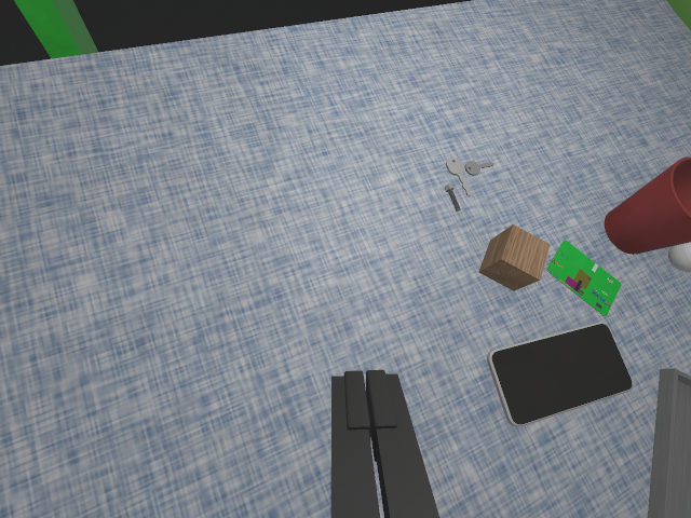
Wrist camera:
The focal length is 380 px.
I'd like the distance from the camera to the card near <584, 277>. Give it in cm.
Roughly 45.6 cm from the viewpoint.
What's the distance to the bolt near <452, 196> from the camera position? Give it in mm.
The bolt near <452, 196> sits about 451 mm away.
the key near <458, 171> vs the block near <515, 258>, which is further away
the key
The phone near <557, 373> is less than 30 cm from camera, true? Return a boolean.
false
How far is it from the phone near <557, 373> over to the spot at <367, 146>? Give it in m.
That's roughly 0.327 m.
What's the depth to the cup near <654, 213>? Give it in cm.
Maybe 41.6 cm.
